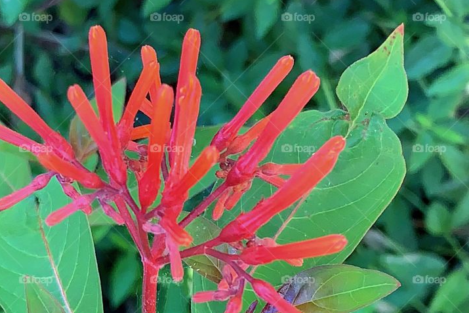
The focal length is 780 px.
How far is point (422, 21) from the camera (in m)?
0.27
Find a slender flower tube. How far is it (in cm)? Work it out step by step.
Location: (286, 191)
Opposite edges: (222, 241), (345, 143)
Span in pixels = sqrt((345 - 222)^2 + (241 - 143)^2) = 157 px
Actual span ≈ 2.7 cm
Depth = focal length * actual span / span in pixels = 780 * 2.7 / 157 = 13.4 cm
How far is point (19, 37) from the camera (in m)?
0.30
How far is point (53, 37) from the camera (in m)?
0.30
